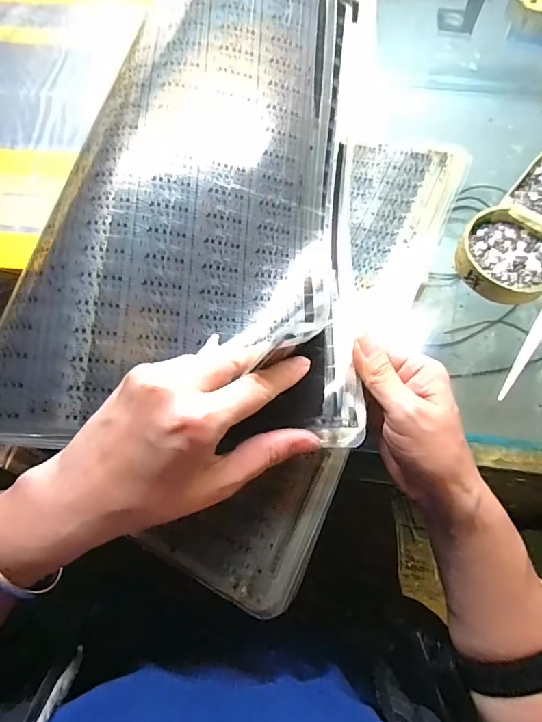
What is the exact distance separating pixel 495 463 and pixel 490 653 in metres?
0.12

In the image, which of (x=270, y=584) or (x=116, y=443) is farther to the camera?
(x=270, y=584)

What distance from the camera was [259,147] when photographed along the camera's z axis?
315mm

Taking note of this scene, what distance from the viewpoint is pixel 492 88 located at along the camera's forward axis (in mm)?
703

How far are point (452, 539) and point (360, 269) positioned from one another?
0.650ft

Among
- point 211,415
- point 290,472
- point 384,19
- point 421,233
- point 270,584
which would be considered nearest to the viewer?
point 211,415

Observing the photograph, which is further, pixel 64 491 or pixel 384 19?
pixel 384 19

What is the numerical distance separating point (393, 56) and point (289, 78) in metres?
0.48

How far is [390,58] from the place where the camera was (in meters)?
0.68

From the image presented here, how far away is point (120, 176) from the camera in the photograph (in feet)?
0.94

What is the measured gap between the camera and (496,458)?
1.009 ft

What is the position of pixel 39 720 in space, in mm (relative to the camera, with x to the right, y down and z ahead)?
(-109, 170, 202)

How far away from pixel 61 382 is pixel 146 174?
148mm

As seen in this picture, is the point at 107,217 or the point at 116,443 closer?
the point at 116,443

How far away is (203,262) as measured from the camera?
29.6 cm

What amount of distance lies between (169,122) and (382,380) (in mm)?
230

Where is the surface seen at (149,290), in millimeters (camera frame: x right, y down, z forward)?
(-80, -46, 281)

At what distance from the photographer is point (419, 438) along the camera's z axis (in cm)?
24.3

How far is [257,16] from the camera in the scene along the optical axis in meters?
0.32

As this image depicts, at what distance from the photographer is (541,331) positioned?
33.3 centimetres

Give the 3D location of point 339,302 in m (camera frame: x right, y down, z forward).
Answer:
(0.049, -0.042, 0.307)

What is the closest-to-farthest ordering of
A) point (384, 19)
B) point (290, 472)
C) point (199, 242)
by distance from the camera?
point (290, 472), point (199, 242), point (384, 19)

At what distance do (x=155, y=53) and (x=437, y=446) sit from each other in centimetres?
33.3
